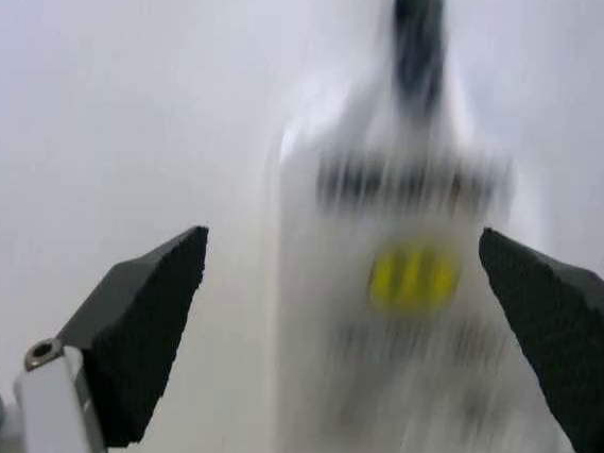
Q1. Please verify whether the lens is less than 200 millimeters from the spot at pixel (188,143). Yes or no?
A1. No

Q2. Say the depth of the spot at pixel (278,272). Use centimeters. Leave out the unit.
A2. 40.8

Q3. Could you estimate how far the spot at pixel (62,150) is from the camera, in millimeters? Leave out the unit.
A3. 339

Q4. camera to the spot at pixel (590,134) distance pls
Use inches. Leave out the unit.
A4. 19.4

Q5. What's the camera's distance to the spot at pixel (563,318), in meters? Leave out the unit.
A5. 0.084

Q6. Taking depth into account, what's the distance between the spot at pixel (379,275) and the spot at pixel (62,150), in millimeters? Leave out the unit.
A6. 342

